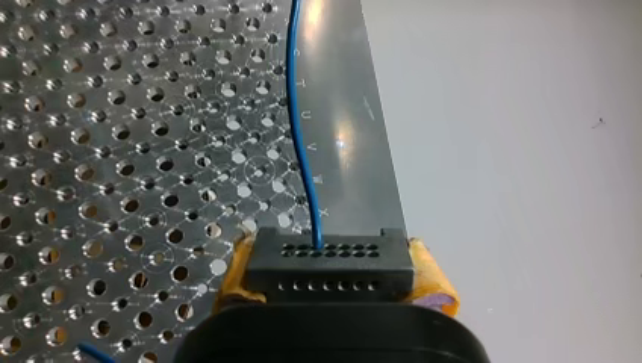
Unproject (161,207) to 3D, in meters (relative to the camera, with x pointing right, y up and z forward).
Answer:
(-0.086, -0.007, 0.244)

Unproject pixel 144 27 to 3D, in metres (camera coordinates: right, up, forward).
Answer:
(-0.101, 0.095, 0.260)

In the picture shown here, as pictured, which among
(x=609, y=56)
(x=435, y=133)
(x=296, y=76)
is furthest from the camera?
(x=609, y=56)

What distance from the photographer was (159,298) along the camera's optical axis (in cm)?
23.6

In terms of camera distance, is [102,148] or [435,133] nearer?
[102,148]

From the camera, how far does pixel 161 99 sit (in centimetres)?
25.8

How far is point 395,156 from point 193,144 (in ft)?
0.406

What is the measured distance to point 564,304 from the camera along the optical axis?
11.75 inches

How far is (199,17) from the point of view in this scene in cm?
26.8

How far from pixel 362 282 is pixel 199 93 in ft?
0.638

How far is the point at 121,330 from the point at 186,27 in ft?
0.560

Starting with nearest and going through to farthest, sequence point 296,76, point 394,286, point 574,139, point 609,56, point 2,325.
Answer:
point 394,286
point 2,325
point 296,76
point 574,139
point 609,56

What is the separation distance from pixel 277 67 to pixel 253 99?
26 mm

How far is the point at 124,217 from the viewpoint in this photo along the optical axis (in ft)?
0.785

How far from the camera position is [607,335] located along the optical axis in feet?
0.993

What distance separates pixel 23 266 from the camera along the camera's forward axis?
0.736 ft

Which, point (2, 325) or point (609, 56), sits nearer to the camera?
point (2, 325)

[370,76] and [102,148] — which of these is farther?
[370,76]

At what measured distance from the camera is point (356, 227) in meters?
0.268

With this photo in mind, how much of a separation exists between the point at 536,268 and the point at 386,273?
9.15 inches

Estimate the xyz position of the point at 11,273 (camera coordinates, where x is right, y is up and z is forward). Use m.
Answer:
(-0.152, -0.038, 0.223)

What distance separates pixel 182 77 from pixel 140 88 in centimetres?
2.4

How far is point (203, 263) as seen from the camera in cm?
24.4
